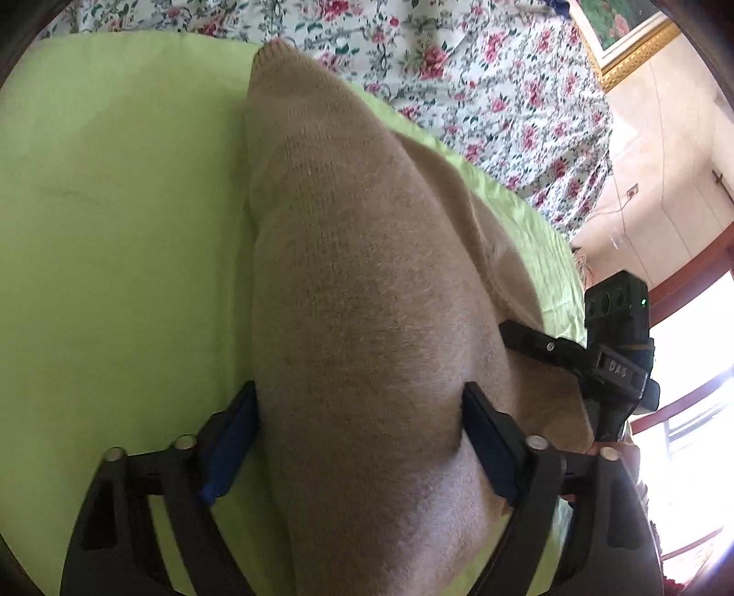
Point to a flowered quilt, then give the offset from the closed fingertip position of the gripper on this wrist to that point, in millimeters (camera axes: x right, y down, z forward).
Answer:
(481, 83), offset (166, -344, 144)

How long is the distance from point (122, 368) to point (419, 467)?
0.415 ft

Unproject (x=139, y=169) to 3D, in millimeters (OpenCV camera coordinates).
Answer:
(-122, -77, 108)

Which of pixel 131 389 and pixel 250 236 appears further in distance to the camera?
pixel 250 236

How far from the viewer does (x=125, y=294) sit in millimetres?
96

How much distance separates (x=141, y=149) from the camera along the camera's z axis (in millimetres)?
109

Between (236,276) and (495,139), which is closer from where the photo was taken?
(236,276)

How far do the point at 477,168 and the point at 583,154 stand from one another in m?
0.36

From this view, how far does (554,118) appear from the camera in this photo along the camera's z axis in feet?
1.17

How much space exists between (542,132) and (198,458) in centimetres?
63.1

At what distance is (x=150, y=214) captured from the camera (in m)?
0.11

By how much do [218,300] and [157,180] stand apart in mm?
80

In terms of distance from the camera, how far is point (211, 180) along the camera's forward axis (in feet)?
0.45

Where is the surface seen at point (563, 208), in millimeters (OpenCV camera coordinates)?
(536, -263, 581)

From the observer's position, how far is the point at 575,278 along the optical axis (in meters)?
0.56

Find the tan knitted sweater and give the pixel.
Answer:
(357,275)

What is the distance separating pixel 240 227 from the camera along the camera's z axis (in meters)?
0.14

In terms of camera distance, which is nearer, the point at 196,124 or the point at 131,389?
the point at 131,389

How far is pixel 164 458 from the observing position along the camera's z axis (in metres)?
0.06
